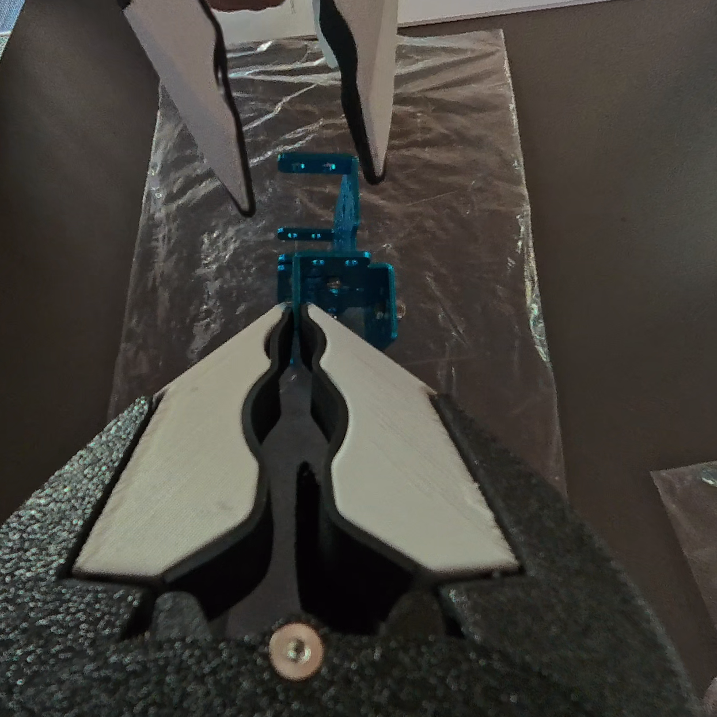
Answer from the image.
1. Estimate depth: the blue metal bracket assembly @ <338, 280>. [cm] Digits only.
14.7
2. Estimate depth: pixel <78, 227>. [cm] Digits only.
20.4
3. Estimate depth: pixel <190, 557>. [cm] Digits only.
6.3
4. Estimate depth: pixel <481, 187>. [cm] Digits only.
21.8
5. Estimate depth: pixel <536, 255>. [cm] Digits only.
20.8
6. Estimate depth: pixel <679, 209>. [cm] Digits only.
21.7
